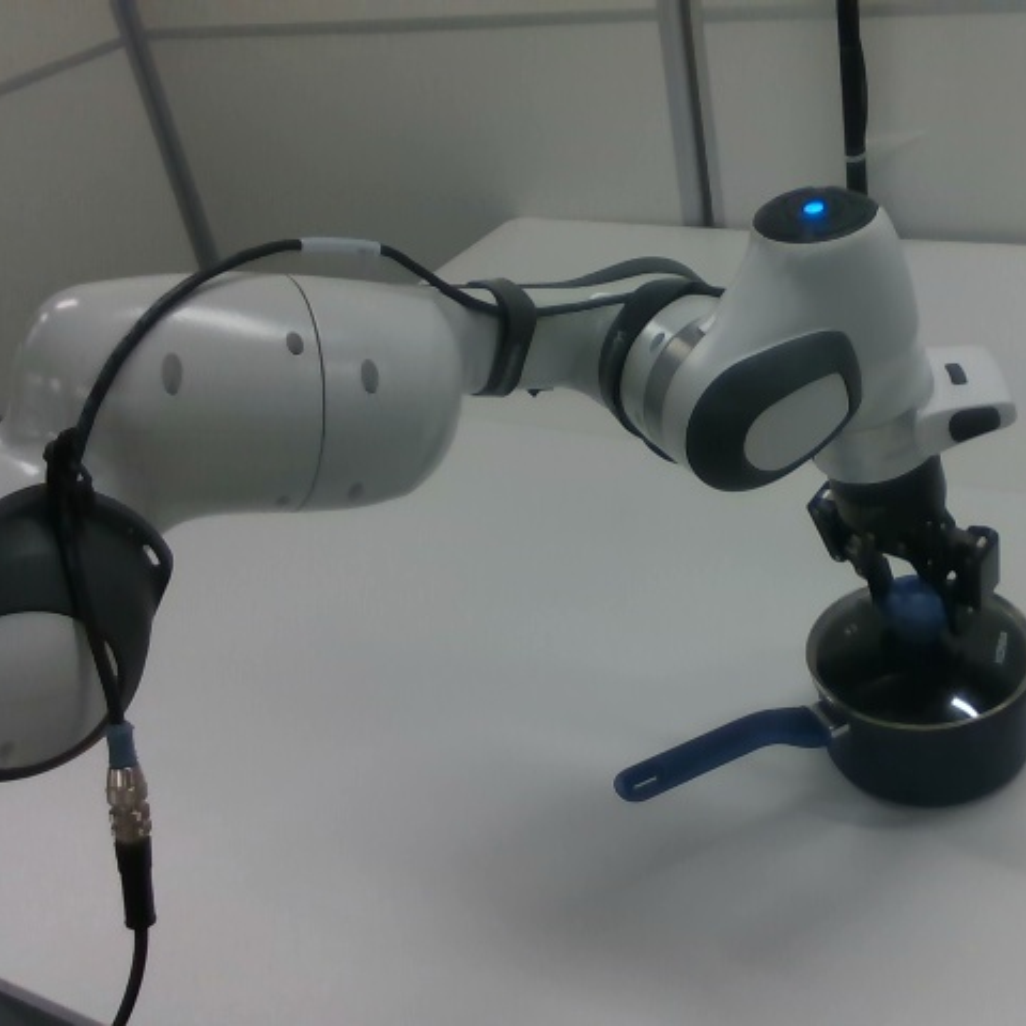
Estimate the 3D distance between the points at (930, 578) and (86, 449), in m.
0.55
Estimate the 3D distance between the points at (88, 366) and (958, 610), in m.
0.60
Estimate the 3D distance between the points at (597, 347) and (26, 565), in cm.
36.9
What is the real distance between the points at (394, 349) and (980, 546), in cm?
43.3
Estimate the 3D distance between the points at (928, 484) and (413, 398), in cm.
37.7
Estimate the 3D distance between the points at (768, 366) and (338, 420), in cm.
24.4
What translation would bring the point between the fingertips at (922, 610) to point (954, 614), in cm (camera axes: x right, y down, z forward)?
1.4, 0.0, -4.3
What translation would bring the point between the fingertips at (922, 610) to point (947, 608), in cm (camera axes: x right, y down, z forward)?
0.9, -0.5, -4.7
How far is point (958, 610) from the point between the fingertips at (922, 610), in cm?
4.8
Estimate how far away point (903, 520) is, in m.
0.84
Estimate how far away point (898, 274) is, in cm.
72.9
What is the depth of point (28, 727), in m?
0.49
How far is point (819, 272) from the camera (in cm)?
70.1
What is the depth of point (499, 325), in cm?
72.6
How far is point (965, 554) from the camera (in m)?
0.85
